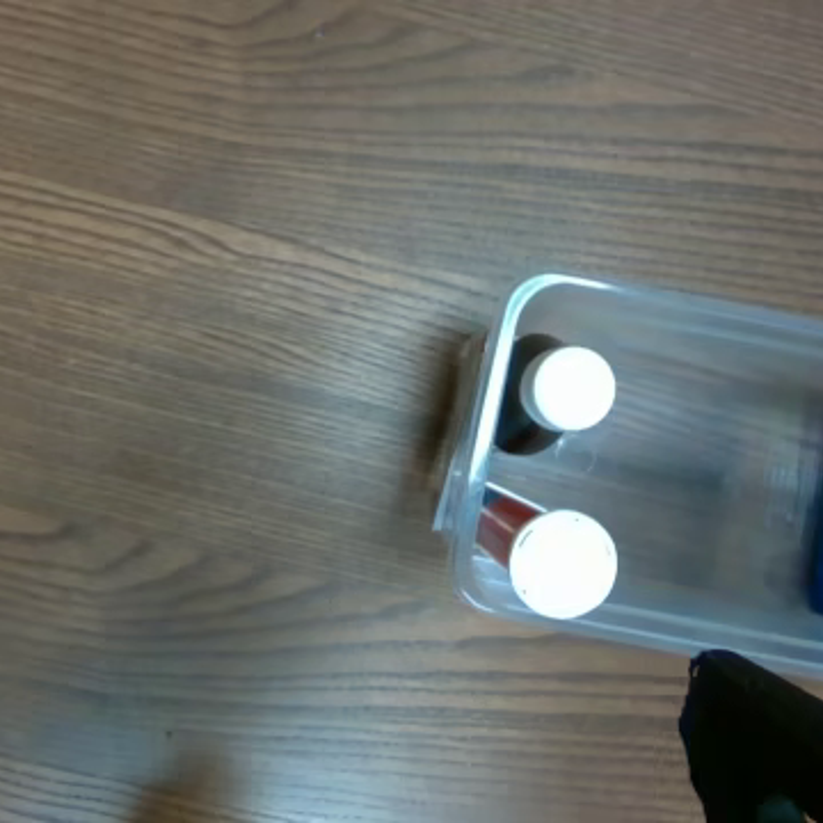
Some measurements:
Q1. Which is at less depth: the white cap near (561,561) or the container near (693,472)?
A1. The white cap.

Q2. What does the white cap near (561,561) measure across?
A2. 3.4 centimetres.

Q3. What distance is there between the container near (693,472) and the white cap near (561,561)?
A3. 18.8 centimetres.

